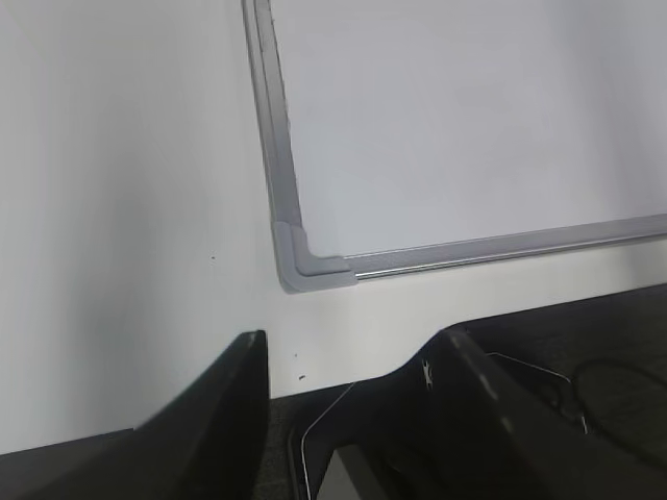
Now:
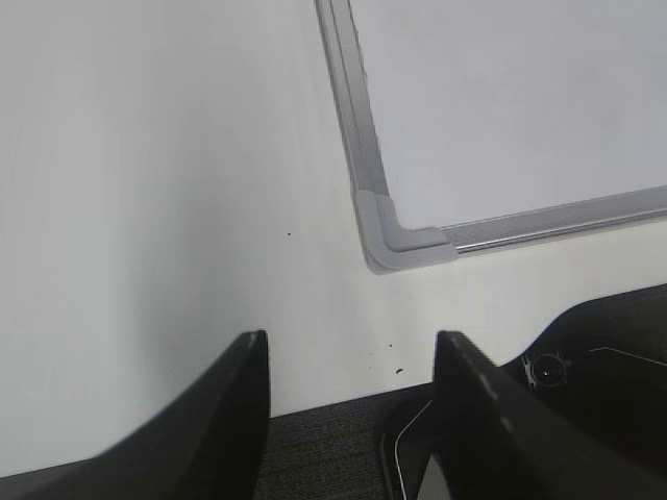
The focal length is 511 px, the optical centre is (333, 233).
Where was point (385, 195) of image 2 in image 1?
[299, 227]
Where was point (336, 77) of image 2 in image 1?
[262, 119]
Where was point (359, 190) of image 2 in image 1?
[277, 221]
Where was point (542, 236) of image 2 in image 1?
[426, 269]
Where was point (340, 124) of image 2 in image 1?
[264, 161]
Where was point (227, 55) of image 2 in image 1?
[164, 89]
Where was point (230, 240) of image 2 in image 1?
[158, 258]
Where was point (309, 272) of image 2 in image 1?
[228, 290]
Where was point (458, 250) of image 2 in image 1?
[357, 277]
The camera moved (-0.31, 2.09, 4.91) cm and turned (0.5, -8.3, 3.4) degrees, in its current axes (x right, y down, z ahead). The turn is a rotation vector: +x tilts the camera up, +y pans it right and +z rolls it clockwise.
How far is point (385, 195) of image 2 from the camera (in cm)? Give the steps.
Match in image 1: (299, 227)
Lens distortion: small
With the camera's turn undone = (299, 227) rotated by (-0.5, 8.3, -3.4) degrees = (373, 231)
Parallax in y = 231 - 195 = 36 px
Pixels from centre = 231 - 233 = -2 px
Depth = (focal length * move down - pixels from centre * move ahead) / parallax = (511 * 2.09 - (-2) * 4.91) / 36 = (1067.99 - (-9.82)) / 36 = 1077.81 / 36 = 29.9 cm
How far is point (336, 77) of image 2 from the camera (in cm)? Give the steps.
Match in image 1: (262, 119)
Lens distortion: small
With the camera's turn undone = (262, 119) rotated by (-0.5, 8.3, -3.4) degrees = (330, 127)
Parallax in y = 127 - 77 = 50 px
Pixels from centre = 127 - 233 = -106 px
Depth = (focal length * move down - pixels from centre * move ahead) / parallax = (511 * 2.09 - (-106) * 4.91) / 50 = (1067.99 - (-520.46)) / 50 = 1588.45 / 50 = 31.8 cm
